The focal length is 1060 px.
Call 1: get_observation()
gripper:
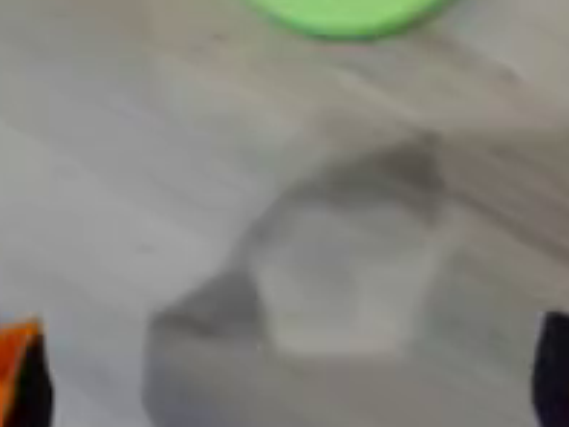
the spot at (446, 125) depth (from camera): 34.0 centimeters
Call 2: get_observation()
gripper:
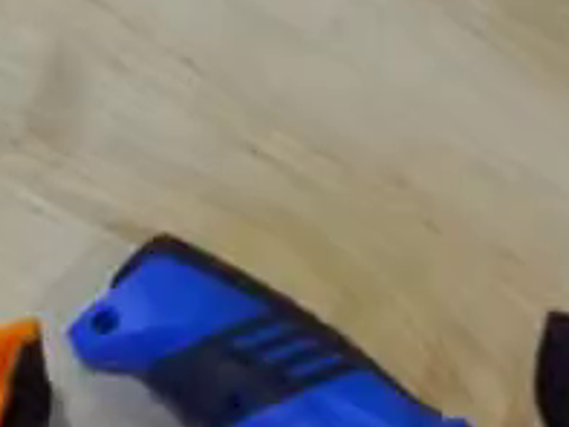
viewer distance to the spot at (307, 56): 35.3 centimeters
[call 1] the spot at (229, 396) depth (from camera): 34.9 centimeters
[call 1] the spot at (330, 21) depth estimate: 32.3 centimeters
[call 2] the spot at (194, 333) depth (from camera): 27.8 centimeters
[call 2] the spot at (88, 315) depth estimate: 27.6 centimeters
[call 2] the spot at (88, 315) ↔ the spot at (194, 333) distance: 2.8 centimeters
